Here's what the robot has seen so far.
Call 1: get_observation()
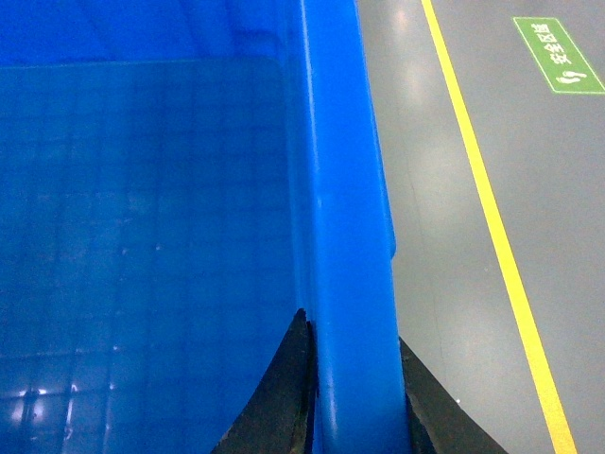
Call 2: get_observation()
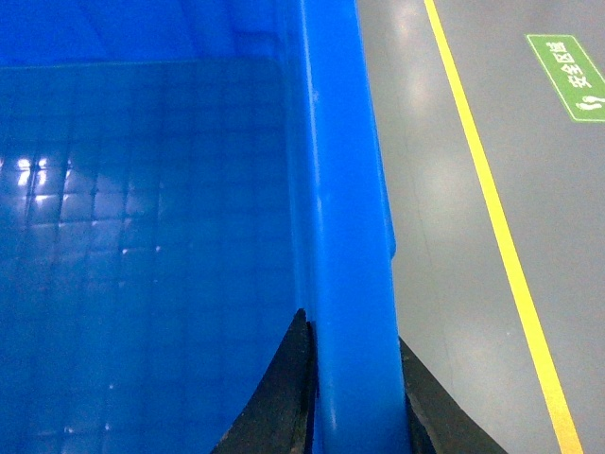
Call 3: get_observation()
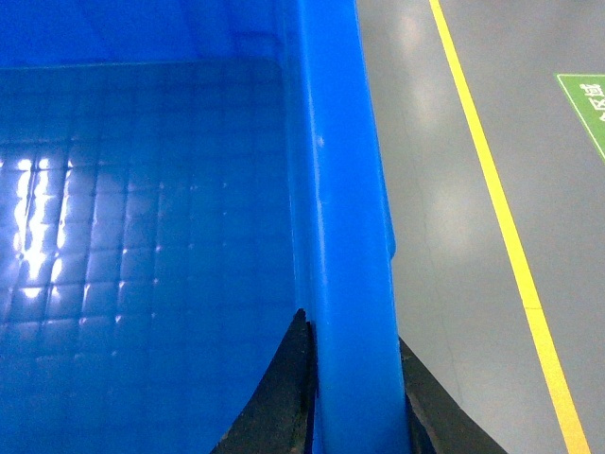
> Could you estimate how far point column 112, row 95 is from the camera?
27.3 centimetres.
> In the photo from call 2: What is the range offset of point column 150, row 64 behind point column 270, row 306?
4.4 centimetres.
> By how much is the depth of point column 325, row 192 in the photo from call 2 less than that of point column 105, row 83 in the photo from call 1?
19.1 centimetres.
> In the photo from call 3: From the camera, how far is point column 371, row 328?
7.3 centimetres.
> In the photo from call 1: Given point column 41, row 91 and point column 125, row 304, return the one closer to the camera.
Point column 125, row 304.
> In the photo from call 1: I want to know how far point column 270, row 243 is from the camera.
24.6 centimetres.
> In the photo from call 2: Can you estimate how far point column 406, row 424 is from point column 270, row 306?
17.0 centimetres.
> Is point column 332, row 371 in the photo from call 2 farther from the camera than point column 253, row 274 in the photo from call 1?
No.
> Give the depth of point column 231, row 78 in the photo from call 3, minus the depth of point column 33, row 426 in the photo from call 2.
6.9 centimetres.
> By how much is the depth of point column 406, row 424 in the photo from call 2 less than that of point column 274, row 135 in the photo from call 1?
19.8 centimetres.
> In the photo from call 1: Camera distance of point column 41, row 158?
25.9 centimetres.
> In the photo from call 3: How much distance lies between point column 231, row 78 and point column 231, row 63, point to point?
1.4 centimetres.
